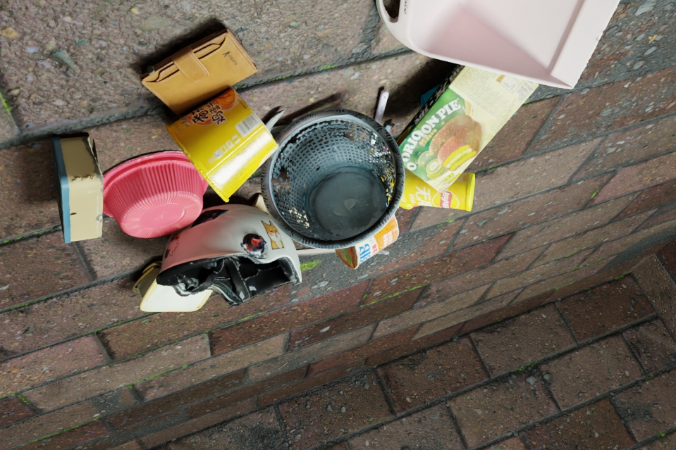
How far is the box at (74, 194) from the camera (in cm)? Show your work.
Opposite edges: (74, 134), (86, 240)
Real size ≈ 15.2 cm
Apparent size = sqrt((86 - 74)^2 + (240 - 134)^2) = 107 px
Focal length ≈ 650 px
Depth = focal length * real size / apparent size = 650 * 15.2 / 107 = 92.3 cm
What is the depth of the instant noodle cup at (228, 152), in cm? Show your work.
Opposite edges: (193, 110), (250, 176)
Real size ≈ 12.4 cm
Apparent size = sqrt((250 - 193)^2 + (176 - 110)^2) = 87 px
Depth = focal length * real size / apparent size = 650 * 12.4 / 87 = 92.6 cm
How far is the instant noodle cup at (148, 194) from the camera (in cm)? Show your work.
Opposite edges: (102, 189), (206, 189)
Real size ≈ 16.8 cm
Apparent size = 206 - 102 = 104 px
Depth = focal length * real size / apparent size = 650 * 16.8 / 104 = 105.0 cm
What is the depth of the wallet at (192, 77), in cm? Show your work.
Opposite edges: (155, 95), (242, 45)
Real size ≈ 13.1 cm
Apparent size = sqrt((242 - 155)^2 + (95 - 45)^2) = 100 px
Depth = focal length * real size / apparent size = 650 * 13.1 / 100 = 85.2 cm
